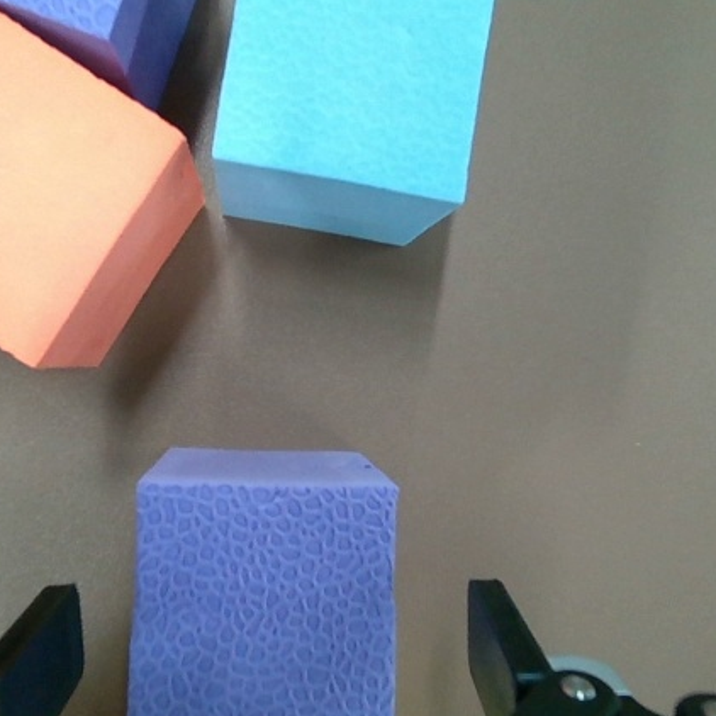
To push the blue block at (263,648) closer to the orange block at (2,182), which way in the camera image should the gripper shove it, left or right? Left
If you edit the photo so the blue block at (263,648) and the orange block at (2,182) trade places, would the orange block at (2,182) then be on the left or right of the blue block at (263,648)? Right
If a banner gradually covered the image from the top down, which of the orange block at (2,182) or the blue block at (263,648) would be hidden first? The orange block
